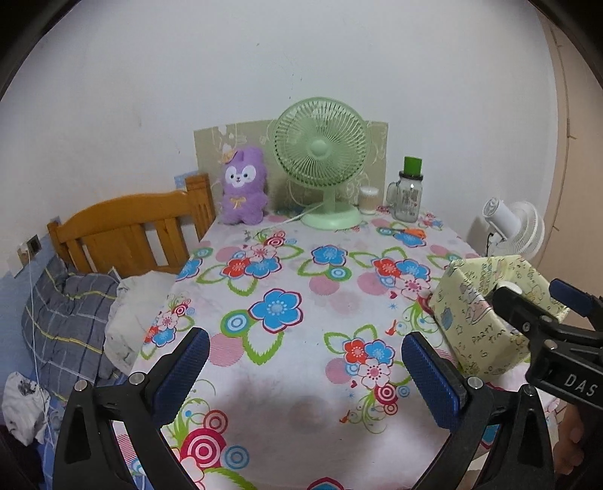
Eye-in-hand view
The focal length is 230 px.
Q: Pick the farther one: the point at column 192, row 361 or the point at column 312, row 371.
Options: the point at column 312, row 371 | the point at column 192, row 361
A: the point at column 312, row 371
Q: Estimate how far from the lens the point at column 430, row 324 is.
Options: 17.2 cm | 9.5 cm | 31.0 cm | 55.9 cm
A: 31.0 cm
Q: Please report the distance between the lens and the point at column 242, row 94.
Options: 28.8 cm | 52.0 cm | 169.9 cm | 94.0 cm
A: 52.0 cm
Q: Determine whether the point at column 371, row 244 is located at a distance greater than 30 cm from the camera.
Options: No | Yes
A: Yes
Q: How far off is the point at column 242, row 94 from the point at column 215, row 365?
Options: 147.5 cm | 67.5 cm | 30.9 cm
A: 67.5 cm
Q: Please report the distance between the lens and the point at column 215, row 365.
Options: 13.2 cm | 26.7 cm | 54.1 cm
A: 26.7 cm
